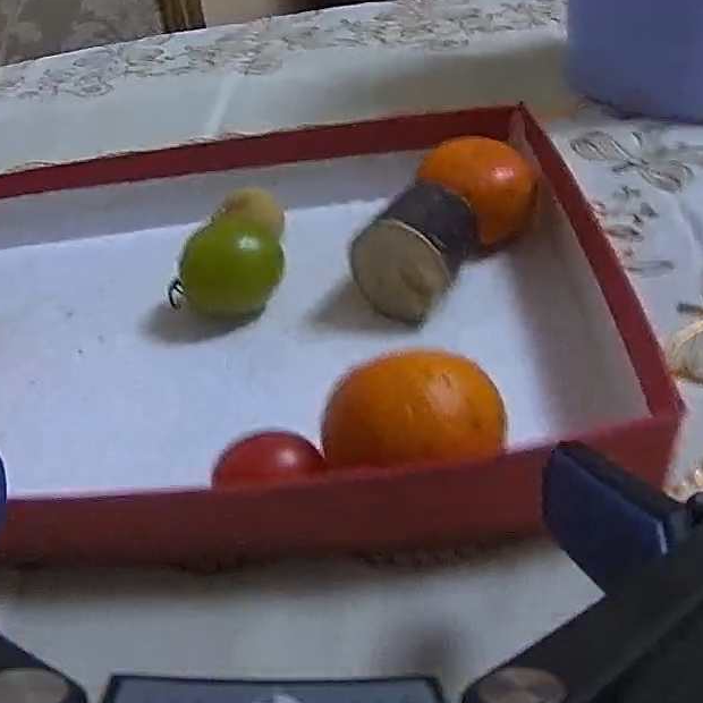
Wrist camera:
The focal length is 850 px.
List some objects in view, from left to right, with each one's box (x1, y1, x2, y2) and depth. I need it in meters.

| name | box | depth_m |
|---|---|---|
| green fruit | [173, 217, 285, 317] | 0.280 |
| red cherry tomato | [212, 430, 325, 486] | 0.198 |
| orange fruit | [321, 349, 506, 468] | 0.185 |
| dark cylindrical snack | [349, 181, 478, 323] | 0.265 |
| orange fruit | [415, 136, 537, 248] | 0.288 |

